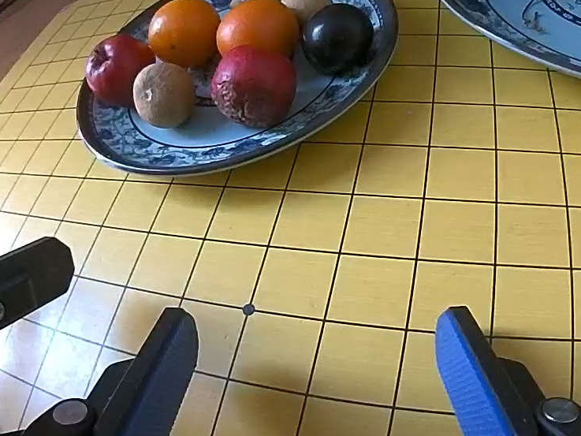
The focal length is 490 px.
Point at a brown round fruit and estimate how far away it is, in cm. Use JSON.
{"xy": [163, 94], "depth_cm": 17.6}
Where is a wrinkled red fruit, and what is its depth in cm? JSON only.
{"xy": [254, 86], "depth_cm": 16.2}
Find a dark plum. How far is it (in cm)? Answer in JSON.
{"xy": [337, 37], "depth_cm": 17.5}
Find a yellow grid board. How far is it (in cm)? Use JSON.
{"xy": [475, 213], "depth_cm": 14.6}
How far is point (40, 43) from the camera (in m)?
0.295
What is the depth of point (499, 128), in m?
0.165
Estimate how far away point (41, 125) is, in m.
0.227
